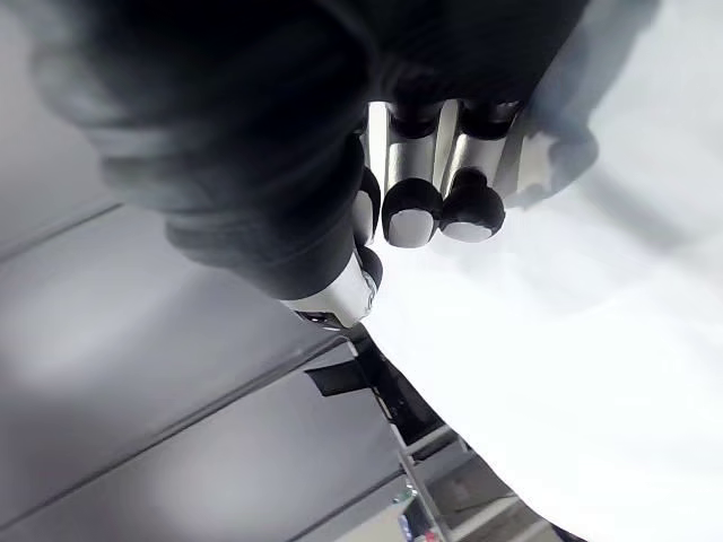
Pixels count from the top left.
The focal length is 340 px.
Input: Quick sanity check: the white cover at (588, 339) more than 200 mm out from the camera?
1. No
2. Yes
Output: 1.
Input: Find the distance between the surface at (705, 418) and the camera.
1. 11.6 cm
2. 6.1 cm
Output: 1.
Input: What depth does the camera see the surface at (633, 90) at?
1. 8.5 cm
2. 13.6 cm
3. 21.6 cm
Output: 1.
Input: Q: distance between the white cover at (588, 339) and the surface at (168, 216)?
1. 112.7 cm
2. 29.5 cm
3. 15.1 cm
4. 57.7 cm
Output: 3.
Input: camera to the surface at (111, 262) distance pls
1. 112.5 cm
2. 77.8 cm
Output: 1.
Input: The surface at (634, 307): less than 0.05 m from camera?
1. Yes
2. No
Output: 2.
